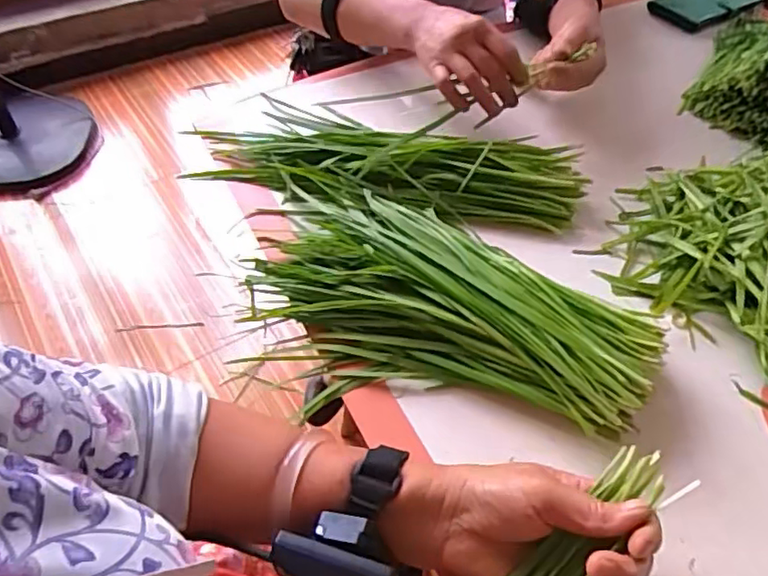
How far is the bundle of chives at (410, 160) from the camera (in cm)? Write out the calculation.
Opposite edges: (181, 132), (585, 193)
Real span ≈ 38.2 cm
Span in the image = √((585 − 181)² + (193 − 132)²) = 409 px
Focal length ≈ 610 px
Depth = focal length × real span / span in the image = 610 × 38.2 / 409 = 57.0 cm
